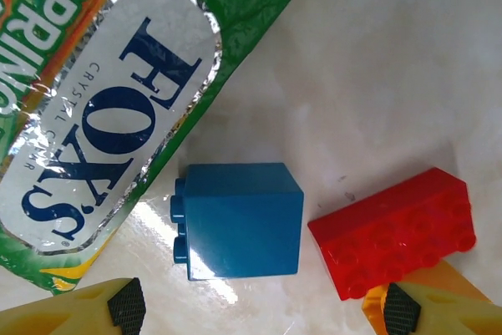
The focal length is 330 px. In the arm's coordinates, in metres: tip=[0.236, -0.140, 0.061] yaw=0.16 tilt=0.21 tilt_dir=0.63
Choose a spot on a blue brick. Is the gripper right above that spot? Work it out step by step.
Blue brick: at (240, 220)
Spot straight below the gripper: (254, 258)
Gap right in the picture ≈ -0.004 m
Gap up in the picture ≈ 0.015 m
Picture right, in the arm's axes = (cos(yaw), sin(yaw)) = (cos(0.16), sin(0.16)) = (0.987, 0.159)
Picture up, in the arm's axes = (-sin(yaw), cos(yaw)) = (-0.159, 0.987)
Move = gap right × picture right + gap up × picture up = -0.004 × (0.987, 0.159) + 0.015 × (-0.159, 0.987) = (-0.006, 0.014) m
New position = tip + move = (0.236, -0.140) + (-0.006, 0.014) = (0.230, -0.126) m
Distance to move = √((-0.006)² + 0.014²) = 0.015 m
Lined up (within 0.02 m)? 0.015 < 0.02, so yes
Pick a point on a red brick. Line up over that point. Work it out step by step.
Red brick: at (392, 233)
Spot straight below the gripper: (254, 258)
Gap right in the picture ≈ 0.057 m
Gap up in the picture ≈ -0.002 m
Picture right, in the arm's axes = (cos(yaw), sin(yaw)) = (cos(0.16), sin(0.16)) = (0.987, 0.159)
Picture up, in the arm's axes = (-sin(yaw), cos(yaw)) = (-0.159, 0.987)
Move = gap right × picture right + gap up × picture up = 0.057 × (0.987, 0.159) + (-0.002) × (-0.159, 0.987) = (0.057, 0.007) m
New position = tip + move = (0.236, -0.140) + (0.057, 0.007) = (0.293, -0.133) m
Distance to move = √(0.057² + 0.007²) = 0.057 m
Already lined up (within 0.02 m)? 0.057 ≥ 0.02, so no
